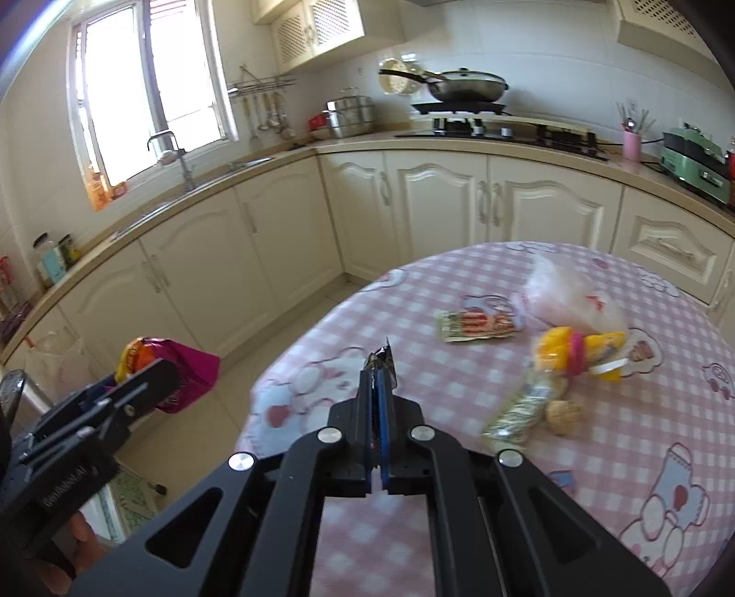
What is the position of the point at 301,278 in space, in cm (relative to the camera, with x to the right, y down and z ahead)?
(-33.8, -14.1, 135.2)

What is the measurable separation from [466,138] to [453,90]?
28.3 centimetres

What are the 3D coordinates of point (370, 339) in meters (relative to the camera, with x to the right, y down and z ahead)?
(0.000, 0.028, 0.250)

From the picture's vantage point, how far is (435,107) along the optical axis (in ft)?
2.725

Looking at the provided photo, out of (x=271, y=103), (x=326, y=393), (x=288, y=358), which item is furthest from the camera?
(x=271, y=103)

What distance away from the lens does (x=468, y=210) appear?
83.5cm

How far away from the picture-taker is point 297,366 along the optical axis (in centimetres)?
23.5

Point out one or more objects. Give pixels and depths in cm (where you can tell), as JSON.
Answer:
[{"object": "red-and-white wrapper", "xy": [478, 323], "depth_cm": 23.3}, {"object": "yellow packet", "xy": [578, 351], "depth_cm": 16.0}, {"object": "black snack wrapper", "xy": [381, 361]}, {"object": "pale wrapper", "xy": [519, 408], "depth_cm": 17.0}, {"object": "clear plastic bag", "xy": [569, 298]}, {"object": "pink checked tablecloth", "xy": [414, 527], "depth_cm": 12.2}]

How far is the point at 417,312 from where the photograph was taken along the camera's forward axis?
0.882ft

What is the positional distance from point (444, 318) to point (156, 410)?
4.355 ft

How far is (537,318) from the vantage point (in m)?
0.216

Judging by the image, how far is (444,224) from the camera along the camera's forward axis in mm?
937

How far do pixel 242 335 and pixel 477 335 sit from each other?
46.95 inches

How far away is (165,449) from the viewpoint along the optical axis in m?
0.863

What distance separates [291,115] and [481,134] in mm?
1306

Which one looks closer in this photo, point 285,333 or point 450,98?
point 450,98

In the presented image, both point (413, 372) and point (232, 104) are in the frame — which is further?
point (232, 104)

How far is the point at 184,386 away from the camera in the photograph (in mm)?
127
